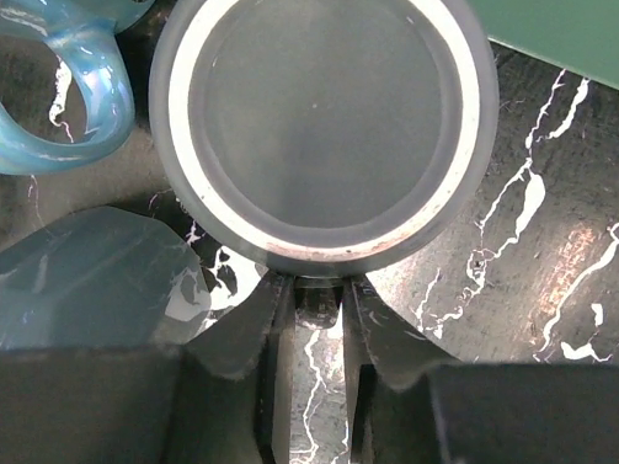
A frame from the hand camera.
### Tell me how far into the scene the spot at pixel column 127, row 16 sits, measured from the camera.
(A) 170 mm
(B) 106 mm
(A)

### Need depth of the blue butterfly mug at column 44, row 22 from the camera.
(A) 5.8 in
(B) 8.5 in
(A)

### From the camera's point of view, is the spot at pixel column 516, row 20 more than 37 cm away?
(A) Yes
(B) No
(B)

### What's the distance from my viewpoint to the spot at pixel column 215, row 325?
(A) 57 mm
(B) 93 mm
(B)

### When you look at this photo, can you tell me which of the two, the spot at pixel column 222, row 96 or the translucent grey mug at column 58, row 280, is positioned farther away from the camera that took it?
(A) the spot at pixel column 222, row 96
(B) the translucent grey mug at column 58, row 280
(B)

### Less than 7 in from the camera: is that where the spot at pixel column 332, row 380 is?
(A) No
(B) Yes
(A)

